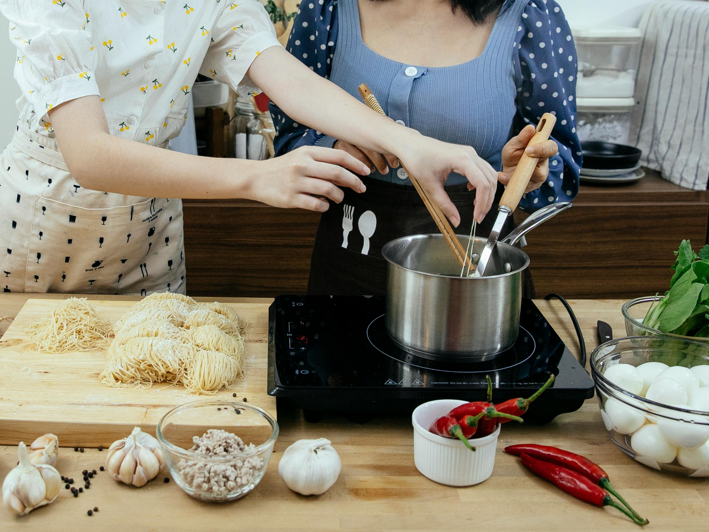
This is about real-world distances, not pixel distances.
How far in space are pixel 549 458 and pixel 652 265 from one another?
5.87 ft

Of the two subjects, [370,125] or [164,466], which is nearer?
[164,466]

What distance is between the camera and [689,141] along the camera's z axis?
2303 mm

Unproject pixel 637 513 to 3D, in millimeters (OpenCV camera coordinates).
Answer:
(331, 289, 768)

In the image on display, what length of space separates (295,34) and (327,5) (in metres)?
0.10

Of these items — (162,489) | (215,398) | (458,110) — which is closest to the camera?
(162,489)

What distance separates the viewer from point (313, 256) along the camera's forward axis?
1.64m

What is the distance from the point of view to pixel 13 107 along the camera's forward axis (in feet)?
7.80

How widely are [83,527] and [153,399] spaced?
0.22 m

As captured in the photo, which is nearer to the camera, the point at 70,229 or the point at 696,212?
the point at 70,229

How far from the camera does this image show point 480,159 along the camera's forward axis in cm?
109

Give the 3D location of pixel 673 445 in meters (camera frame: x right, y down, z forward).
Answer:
(0.40, 0.22, 0.81)

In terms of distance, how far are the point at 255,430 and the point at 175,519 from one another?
153mm

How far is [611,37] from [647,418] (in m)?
1.93

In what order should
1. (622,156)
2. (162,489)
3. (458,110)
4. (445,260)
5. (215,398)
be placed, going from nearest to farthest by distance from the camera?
(162,489) < (215,398) < (445,260) < (458,110) < (622,156)

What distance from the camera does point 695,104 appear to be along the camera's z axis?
7.45 feet

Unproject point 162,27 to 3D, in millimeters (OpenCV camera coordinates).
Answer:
(-380, -471, 1316)

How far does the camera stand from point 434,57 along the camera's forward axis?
142cm

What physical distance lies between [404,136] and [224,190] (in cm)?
32

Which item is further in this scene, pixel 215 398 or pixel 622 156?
pixel 622 156

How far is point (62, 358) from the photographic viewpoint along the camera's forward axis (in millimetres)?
1021

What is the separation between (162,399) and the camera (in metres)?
0.93

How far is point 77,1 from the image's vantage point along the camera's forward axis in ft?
3.78
